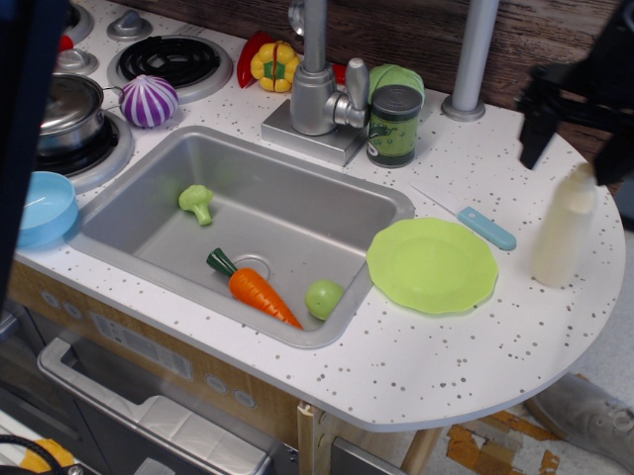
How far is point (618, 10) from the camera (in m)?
0.346
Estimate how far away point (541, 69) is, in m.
0.356
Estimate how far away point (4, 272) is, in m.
0.137
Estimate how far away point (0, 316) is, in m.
0.143
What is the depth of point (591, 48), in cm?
37.1
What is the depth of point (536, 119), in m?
0.368
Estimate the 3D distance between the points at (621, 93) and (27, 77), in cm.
32.9
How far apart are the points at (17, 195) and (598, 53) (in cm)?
34.2
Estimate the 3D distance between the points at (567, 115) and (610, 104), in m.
0.027
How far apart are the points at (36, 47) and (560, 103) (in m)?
0.323
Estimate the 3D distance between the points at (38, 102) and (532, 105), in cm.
31.7
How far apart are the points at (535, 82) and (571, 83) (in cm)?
2.0
